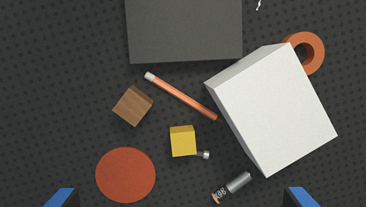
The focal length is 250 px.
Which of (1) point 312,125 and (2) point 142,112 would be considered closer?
(1) point 312,125

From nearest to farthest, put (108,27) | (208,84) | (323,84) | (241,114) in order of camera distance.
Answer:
(241,114) → (208,84) → (108,27) → (323,84)

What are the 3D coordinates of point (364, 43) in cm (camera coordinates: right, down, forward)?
(26.6, -8.8, 36.7)

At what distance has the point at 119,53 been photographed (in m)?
0.351

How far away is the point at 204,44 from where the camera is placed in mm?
330

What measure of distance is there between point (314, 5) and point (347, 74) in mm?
115

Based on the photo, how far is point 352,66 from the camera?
37.2 cm

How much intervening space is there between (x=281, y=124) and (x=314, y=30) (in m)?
0.164

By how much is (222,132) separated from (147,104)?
0.125 m

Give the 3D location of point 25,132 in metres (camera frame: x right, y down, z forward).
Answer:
(-0.229, 0.042, 0.363)

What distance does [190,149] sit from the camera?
34.5 cm

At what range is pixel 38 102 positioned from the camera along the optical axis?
0.356 metres

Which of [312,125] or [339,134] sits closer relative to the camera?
[312,125]

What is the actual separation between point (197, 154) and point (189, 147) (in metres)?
0.036

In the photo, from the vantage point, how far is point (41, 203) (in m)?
0.383

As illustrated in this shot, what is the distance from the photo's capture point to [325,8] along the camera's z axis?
0.355 m

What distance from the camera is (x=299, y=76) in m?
0.284
